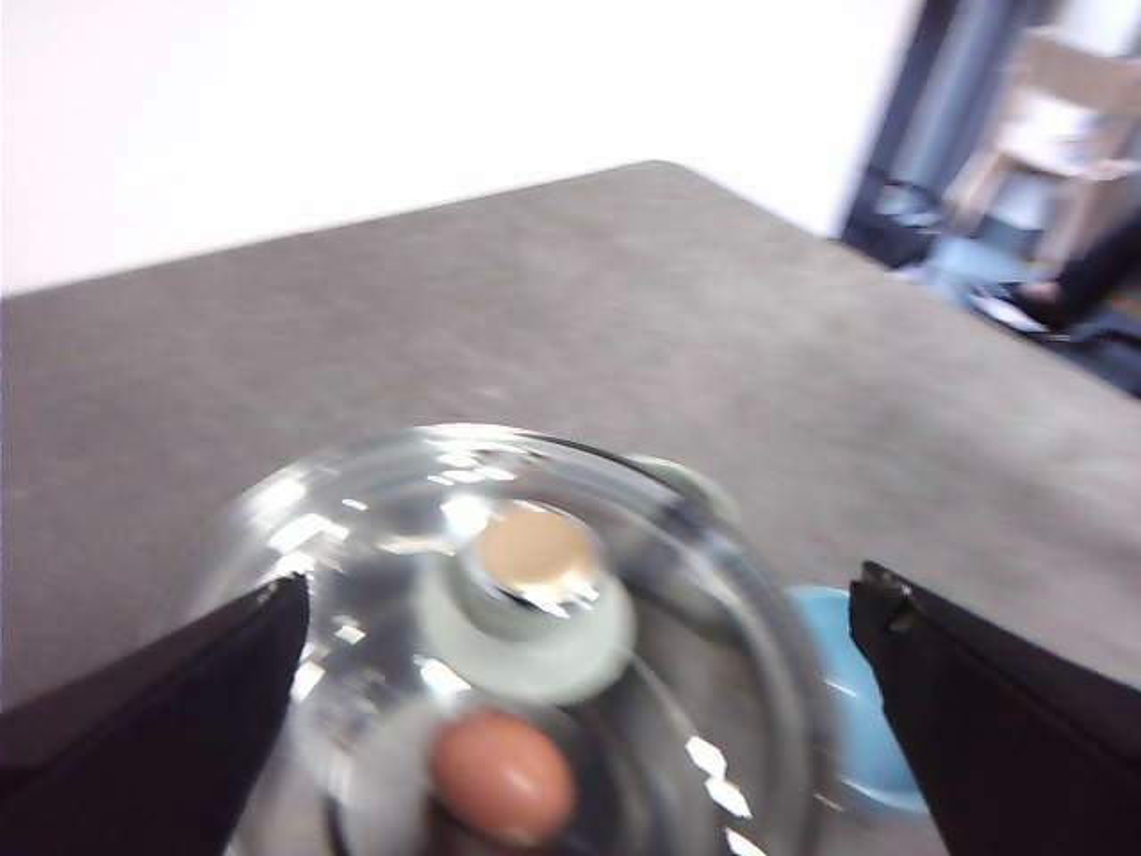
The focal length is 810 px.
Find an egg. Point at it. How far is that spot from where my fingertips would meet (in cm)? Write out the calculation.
Where the fingertips would meet: pixel (583, 592), depth ≈ 13.3 cm
Egg: pixel (505, 778), depth ≈ 31.3 cm
Forward = object depth − fingertip depth = 31.3 − 13.3 = 18.0 cm
Right of the fingertips ≈ -3.0 cm
Down from the fingertips ≈ 10.8 cm
Straight-line distance = √(forward² + right² + down²) = √(18.0² + (-3.0)² + 10.8²) = 21.2 cm
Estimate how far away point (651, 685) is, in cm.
39.2
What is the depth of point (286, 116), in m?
0.701
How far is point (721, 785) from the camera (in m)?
0.326
